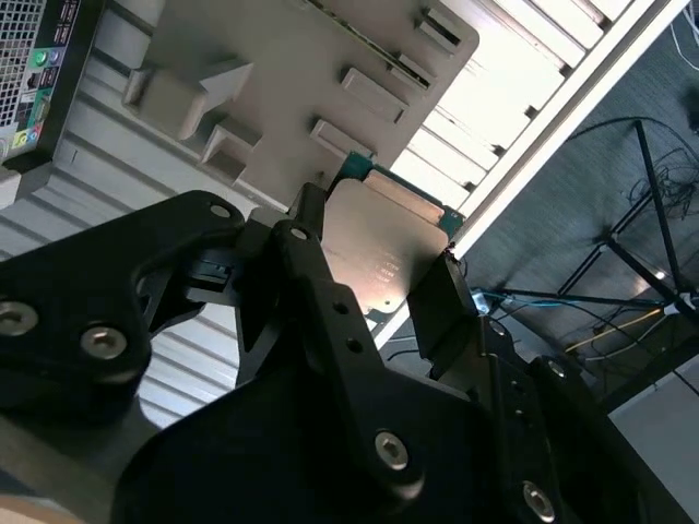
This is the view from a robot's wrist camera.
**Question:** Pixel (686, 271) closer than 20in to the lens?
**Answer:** No

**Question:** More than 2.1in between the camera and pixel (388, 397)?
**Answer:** Yes

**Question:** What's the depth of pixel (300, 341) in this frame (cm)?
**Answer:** 8.2

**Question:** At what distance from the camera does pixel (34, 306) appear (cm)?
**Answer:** 6.1

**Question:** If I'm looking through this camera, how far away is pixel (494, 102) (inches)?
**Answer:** 14.2

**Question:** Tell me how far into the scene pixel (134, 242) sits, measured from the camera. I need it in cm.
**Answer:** 8.2

